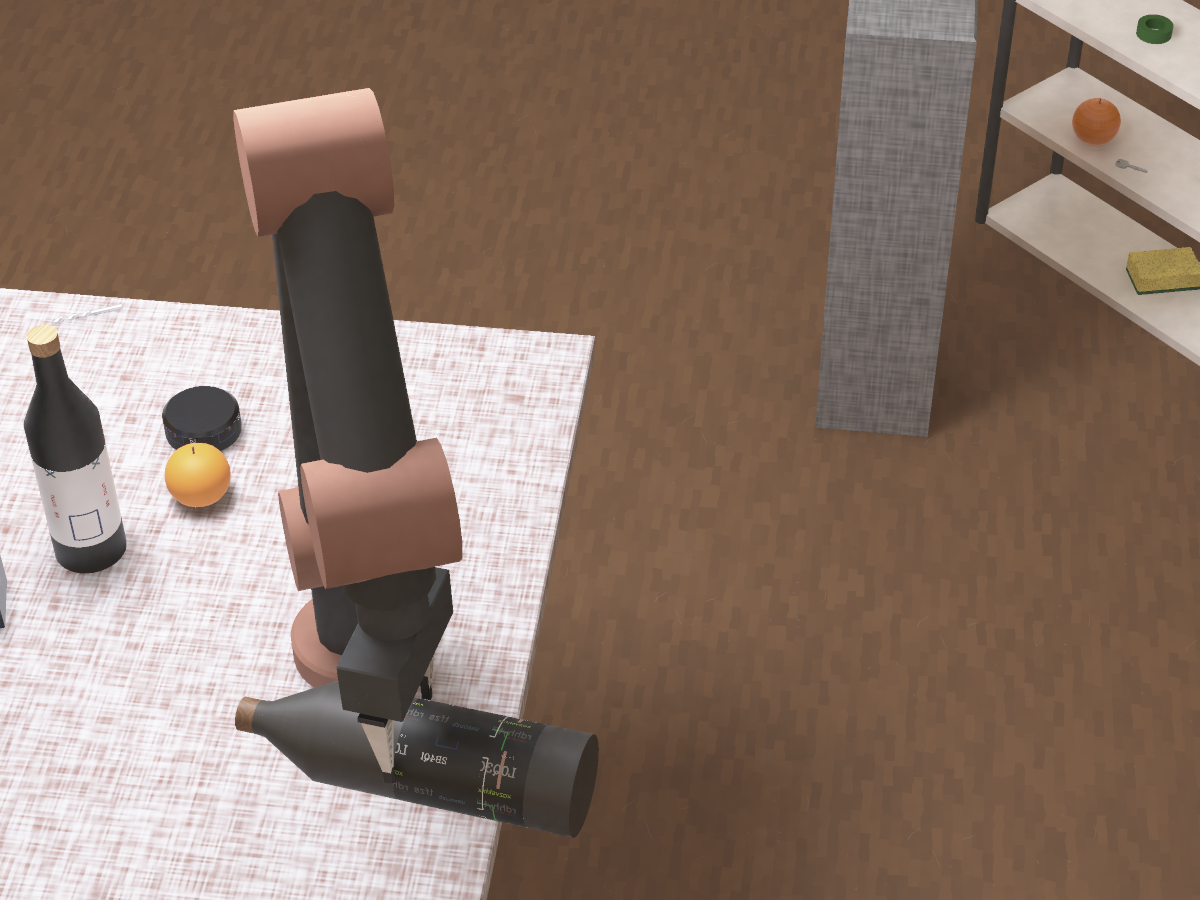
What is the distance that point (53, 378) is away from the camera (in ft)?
7.538

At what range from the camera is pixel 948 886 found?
10.124 feet

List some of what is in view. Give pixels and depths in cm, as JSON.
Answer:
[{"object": "can", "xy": [202, 418], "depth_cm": 257.8}]

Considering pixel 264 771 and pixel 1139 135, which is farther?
pixel 1139 135

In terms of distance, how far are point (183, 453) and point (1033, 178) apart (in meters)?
2.146

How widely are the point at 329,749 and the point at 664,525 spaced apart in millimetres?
1640

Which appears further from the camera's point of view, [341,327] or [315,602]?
[315,602]

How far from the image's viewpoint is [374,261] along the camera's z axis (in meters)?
1.799

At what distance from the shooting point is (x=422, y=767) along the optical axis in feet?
6.394

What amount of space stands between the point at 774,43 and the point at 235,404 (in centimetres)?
217.4

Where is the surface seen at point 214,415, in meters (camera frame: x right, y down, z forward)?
(-0.427, -0.038, 2.581)

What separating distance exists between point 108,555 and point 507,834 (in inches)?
35.41

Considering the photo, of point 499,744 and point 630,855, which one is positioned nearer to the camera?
point 499,744

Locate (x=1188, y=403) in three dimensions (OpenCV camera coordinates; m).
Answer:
(0.948, -0.075, 3.758)

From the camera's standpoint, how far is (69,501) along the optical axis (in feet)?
7.818

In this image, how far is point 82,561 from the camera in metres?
2.445

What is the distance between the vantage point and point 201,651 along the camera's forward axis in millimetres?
2378

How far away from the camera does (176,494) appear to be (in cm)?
249.5
